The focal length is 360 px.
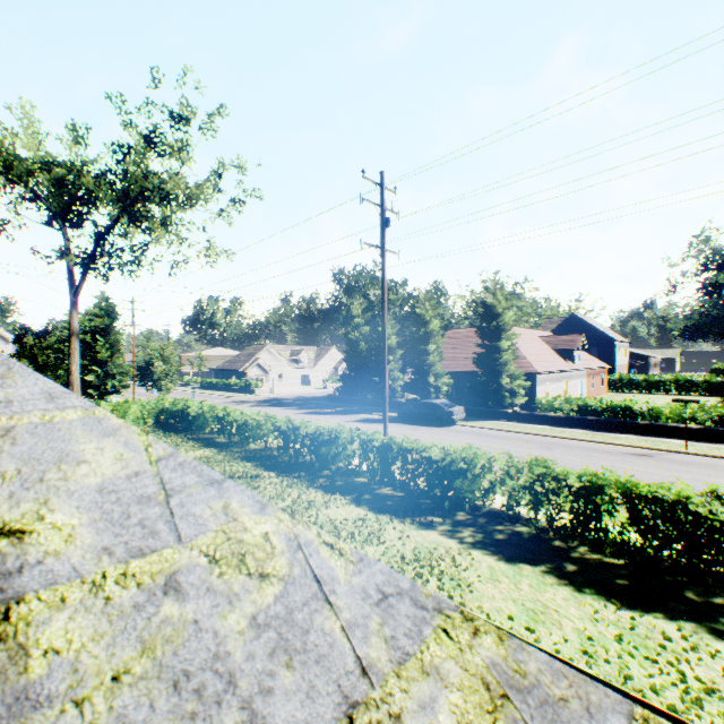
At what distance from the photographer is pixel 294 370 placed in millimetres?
67438

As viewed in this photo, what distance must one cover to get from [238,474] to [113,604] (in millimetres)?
15168

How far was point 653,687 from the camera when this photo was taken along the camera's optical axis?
4805 mm

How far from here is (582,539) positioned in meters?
8.35

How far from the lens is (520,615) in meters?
6.27

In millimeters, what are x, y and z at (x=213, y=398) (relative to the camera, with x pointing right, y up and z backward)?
(-18916, -4675, -46031)

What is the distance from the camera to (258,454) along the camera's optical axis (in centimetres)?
1747

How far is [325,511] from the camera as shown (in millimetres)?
10742

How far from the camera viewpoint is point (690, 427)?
750 inches

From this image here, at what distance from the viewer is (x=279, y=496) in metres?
12.1

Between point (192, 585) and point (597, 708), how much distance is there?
855 millimetres

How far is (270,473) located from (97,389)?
110 ft

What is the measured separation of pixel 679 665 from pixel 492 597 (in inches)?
104

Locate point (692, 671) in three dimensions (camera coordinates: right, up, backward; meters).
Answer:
(4.66, -4.36, -5.10)

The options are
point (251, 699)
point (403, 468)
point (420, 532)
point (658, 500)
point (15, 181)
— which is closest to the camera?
point (251, 699)

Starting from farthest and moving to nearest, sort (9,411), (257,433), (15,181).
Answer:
(15,181), (257,433), (9,411)

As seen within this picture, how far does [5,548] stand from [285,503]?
38.7 feet

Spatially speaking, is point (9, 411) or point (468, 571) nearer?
point (9, 411)

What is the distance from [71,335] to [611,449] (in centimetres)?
3004

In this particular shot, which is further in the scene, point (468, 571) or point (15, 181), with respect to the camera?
point (15, 181)

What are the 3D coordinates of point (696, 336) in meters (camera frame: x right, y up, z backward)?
(64.70, 4.93, -70.06)

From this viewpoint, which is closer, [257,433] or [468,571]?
[468,571]

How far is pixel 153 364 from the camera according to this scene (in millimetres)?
29359
